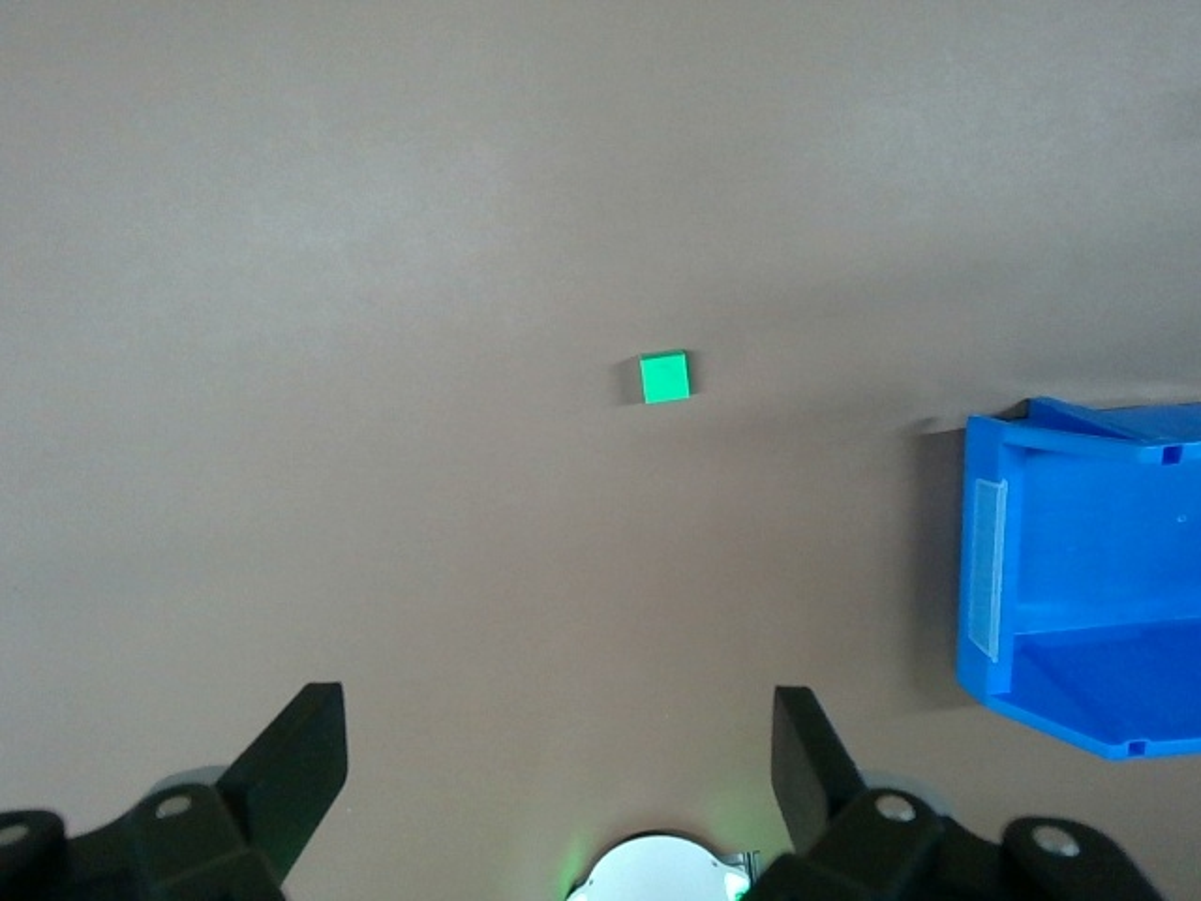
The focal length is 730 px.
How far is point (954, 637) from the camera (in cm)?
66.2
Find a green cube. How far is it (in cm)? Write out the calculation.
Location: (665, 370)
Endpoints: (663, 354), (667, 400)
Apparent size = sqrt((667 - 663)^2 + (400 - 354)^2) = 46 px
Real size: about 3.8 cm
Distance = focal length * real size / apparent size = 730 * 3.8 / 46 = 60.3 cm
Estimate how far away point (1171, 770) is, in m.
0.692
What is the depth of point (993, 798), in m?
0.705
